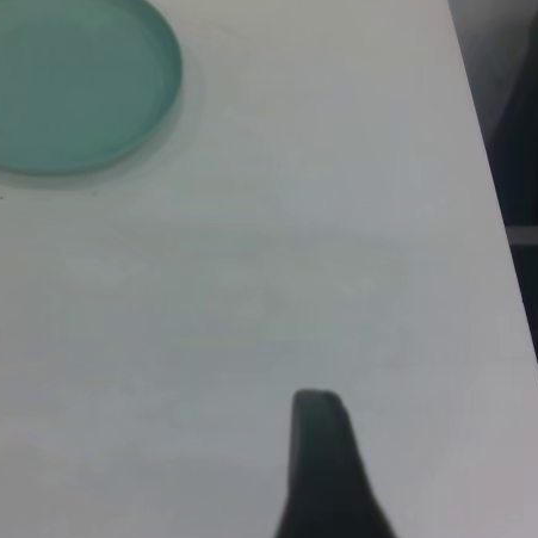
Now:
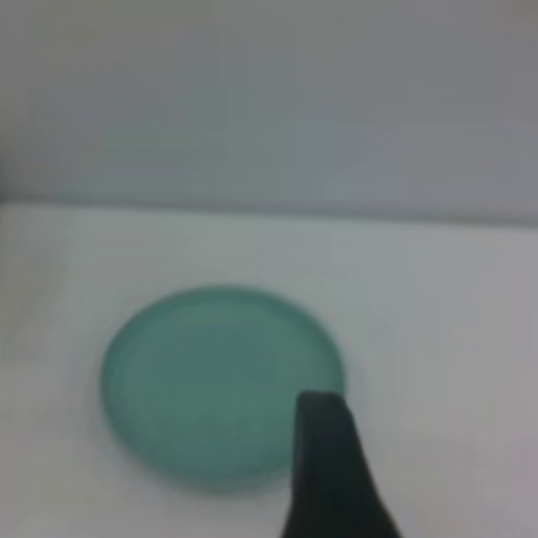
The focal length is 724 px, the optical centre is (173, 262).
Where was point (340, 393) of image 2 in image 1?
[177, 88]
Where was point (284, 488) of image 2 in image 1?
[117, 175]
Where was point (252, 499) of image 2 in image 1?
[84, 186]
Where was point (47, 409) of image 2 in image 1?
out of view
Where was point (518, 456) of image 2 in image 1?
[341, 139]
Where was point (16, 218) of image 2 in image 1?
out of view
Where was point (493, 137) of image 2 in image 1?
out of view
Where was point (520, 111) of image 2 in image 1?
out of view
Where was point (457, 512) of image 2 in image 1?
[281, 190]
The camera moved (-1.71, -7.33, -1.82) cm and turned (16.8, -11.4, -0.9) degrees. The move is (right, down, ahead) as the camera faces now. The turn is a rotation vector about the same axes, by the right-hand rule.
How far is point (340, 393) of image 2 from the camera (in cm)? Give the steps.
Match in image 1: (177, 88)
Lens distortion: small
With the camera's turn undone = (177, 88) rotated by (-16.8, 11.4, 0.9) degrees = (323, 304)
Shift in y = 304 - 393 = -89 px
Pixels from centre = 304 - 262 = 42 px
Depth = (focal length * move down - pixels from centre * move ahead) / shift = (724 * (-7.33) - 42 * (-1.82)) / (-89) = (-5306.92 - (-76.44)) / (-89) = -5230.48 / (-89) = 58.8 cm
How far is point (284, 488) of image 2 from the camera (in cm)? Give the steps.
Match in image 1: (117, 175)
Lens distortion: small
With the camera's turn undone = (117, 175) rotated by (-16.8, 11.4, 0.9) degrees = (262, 390)
Shift in y = 390 - 488 = -98 px
Pixels from centre = 390 - 262 = 128 px
Depth = (focal length * move down - pixels from centre * move ahead) / shift = (724 * (-7.33) - 128 * (-1.82)) / (-98) = (-5306.92 - (-232.96)) / (-98) = -5073.96 / (-98) = 51.8 cm
